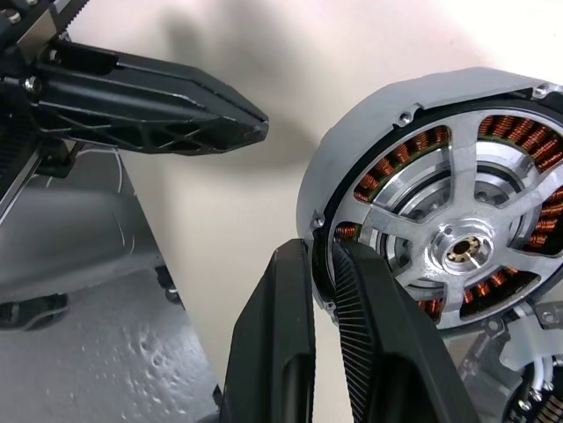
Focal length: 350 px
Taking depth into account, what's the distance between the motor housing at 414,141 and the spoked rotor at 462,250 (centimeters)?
3.5cm
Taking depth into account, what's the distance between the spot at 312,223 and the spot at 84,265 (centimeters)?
28.4cm
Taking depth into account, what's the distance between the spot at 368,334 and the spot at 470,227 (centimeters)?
4.7cm
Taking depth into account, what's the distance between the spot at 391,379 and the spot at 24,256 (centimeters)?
29.2cm
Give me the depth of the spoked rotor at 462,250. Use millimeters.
95mm
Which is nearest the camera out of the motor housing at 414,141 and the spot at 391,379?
the spot at 391,379
